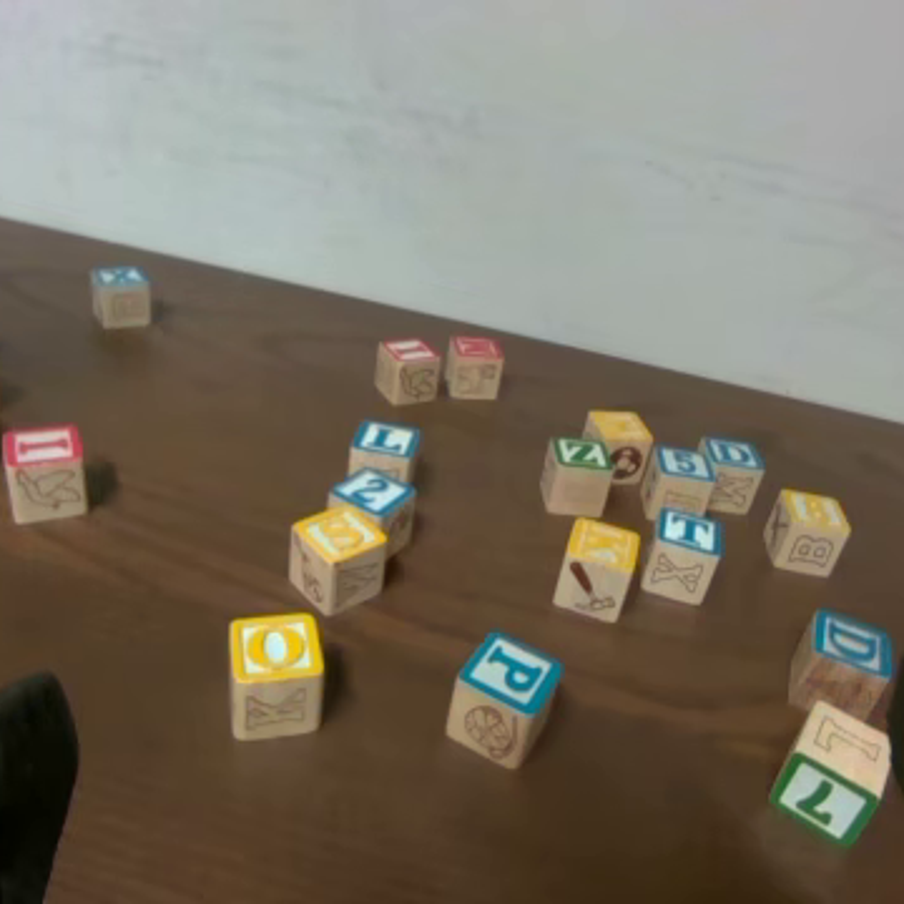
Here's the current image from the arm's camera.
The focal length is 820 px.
1. I need to line up with the numbered cube at (827, 792). How far sideways?
[A] right by 4.8 inches
[B] left by 4.8 inches
[A]
2. How much up or down, in tool terms, separates the jaws' aim from the numbered cube at (827, 792)?
[A] down by 6.1 inches
[B] up by 6.1 inches
[A]
3. How much more forward travel do the fingers need to be level with the numbered cube at (827, 792)?
[A] 5.3 inches
[B] 2.3 inches
[C] 3.5 inches
[A]
